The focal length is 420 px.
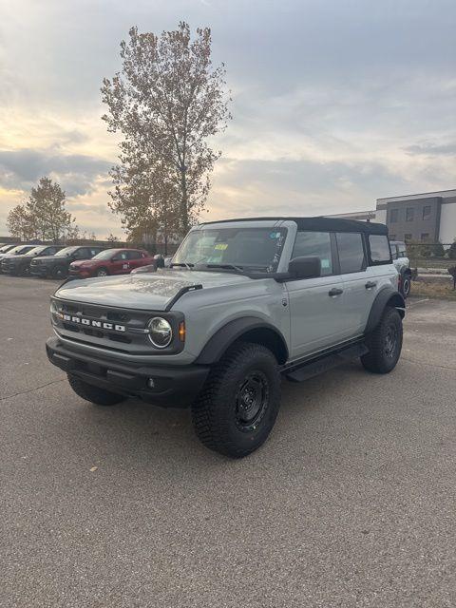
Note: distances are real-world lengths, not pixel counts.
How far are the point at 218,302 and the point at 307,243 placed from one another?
152 centimetres

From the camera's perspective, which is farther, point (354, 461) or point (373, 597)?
point (354, 461)

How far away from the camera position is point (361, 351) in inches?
191

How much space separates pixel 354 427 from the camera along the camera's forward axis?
3.82 meters

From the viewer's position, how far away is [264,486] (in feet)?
9.49

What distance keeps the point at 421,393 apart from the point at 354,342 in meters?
0.90

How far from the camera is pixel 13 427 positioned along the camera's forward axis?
381 centimetres

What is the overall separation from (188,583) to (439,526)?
1.49 metres

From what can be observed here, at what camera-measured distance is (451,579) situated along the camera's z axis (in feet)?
6.82

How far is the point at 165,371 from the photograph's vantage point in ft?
9.22

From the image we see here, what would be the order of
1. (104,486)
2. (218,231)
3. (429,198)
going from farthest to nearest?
(429,198) → (218,231) → (104,486)

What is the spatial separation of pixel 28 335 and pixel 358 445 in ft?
20.2

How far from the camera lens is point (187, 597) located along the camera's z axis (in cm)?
199

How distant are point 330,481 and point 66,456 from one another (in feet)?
6.61

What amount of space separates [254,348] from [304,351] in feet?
3.11

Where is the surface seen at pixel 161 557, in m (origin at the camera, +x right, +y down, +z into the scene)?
(-0.36, 1.36, 2.25)

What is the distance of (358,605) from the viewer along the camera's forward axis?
1931 millimetres

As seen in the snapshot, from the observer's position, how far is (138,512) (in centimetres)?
262

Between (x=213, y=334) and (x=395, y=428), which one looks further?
(x=395, y=428)

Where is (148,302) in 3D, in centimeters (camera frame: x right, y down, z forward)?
(-55, -1, 292)

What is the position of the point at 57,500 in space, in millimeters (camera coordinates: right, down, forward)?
(-1113, 1280, 2738)

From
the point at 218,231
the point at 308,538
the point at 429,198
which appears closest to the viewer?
the point at 308,538

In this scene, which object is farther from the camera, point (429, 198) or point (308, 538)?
point (429, 198)
